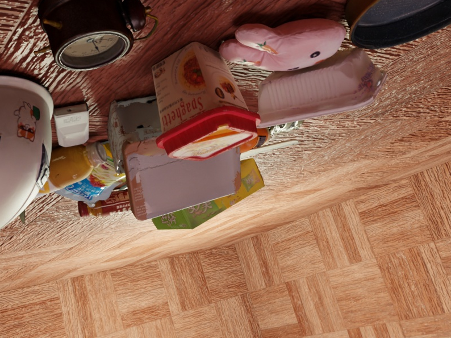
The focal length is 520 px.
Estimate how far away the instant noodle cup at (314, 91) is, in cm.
74.2
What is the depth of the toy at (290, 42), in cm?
67.0
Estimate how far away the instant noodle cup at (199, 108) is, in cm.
67.5
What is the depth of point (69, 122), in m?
0.759
